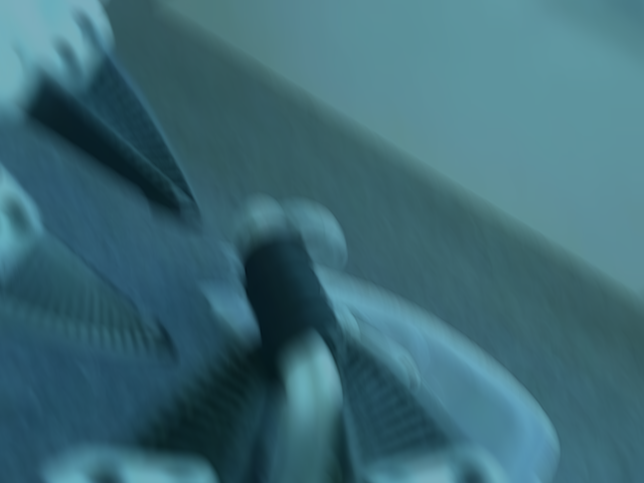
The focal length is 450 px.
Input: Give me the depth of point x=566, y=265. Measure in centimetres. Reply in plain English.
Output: The camera depth at point x=566, y=265 is 50.7 centimeters.
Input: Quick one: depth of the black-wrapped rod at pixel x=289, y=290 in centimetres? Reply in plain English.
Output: In this image, the depth of the black-wrapped rod at pixel x=289, y=290 is roughly 10.5 centimeters.
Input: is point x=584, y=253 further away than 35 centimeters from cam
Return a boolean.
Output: True
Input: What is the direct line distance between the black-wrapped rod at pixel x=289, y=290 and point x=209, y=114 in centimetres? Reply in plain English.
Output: Measured point to point, the black-wrapped rod at pixel x=289, y=290 and point x=209, y=114 are 41.1 centimeters apart.
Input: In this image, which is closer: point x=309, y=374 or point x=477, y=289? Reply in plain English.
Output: Between point x=309, y=374 and point x=477, y=289, the one that comes first in depth is point x=309, y=374.
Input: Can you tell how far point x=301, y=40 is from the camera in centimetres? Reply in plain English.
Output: From where the picture was taken, point x=301, y=40 is about 54.6 centimeters away.
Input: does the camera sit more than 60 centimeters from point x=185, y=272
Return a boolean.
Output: False
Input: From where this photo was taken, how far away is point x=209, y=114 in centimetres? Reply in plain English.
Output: The range from the camera to point x=209, y=114 is 47.1 centimeters.
